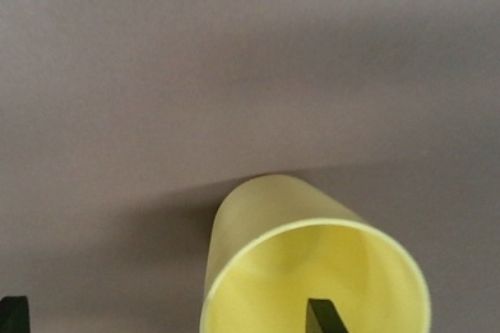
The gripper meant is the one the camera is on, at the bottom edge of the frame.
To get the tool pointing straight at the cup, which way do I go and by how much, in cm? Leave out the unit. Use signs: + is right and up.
5.4, 0.6
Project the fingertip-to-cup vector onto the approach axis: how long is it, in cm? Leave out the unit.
7.4
